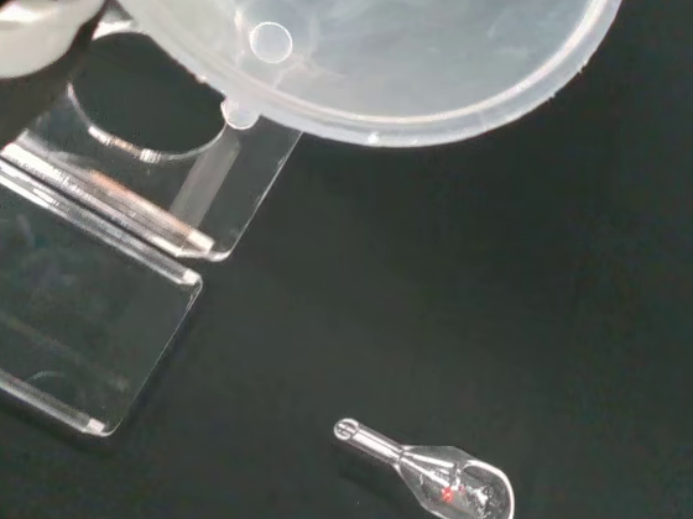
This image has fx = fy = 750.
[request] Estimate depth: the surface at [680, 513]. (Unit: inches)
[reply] 18.6in.
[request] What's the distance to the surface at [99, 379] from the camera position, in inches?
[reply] 14.2in from the camera.
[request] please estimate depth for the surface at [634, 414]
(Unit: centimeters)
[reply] About 48.8cm from the camera.
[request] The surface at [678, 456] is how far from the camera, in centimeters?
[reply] Estimated at 49.0cm.
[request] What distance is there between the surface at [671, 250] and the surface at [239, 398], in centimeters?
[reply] ~35.4cm
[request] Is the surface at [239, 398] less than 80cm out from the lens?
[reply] Yes
